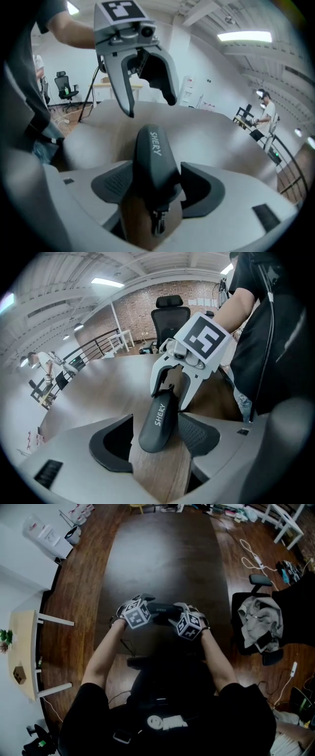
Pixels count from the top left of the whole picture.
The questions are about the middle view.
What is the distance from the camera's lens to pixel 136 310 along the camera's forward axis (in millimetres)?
2660

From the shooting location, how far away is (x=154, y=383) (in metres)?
0.183

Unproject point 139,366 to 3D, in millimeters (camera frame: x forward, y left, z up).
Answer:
(414, 90, 46)

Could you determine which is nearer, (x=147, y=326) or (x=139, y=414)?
(x=139, y=414)

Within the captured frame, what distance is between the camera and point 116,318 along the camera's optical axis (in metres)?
2.924

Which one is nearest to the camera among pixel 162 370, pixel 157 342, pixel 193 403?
pixel 162 370

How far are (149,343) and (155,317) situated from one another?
16.87 inches

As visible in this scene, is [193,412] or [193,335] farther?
[193,412]

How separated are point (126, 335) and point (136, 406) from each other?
3.957 m

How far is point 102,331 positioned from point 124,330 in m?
1.627

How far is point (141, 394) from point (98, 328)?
5516mm

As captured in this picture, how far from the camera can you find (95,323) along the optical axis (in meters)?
3.266

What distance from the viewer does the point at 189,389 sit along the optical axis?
149mm

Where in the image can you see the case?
(159,421)

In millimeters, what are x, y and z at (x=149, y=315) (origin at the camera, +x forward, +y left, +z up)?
(2769, 285, 2592)

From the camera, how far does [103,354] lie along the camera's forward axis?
2621 millimetres

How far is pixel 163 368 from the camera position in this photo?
0.171 m

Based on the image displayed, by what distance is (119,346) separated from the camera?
3.288 meters
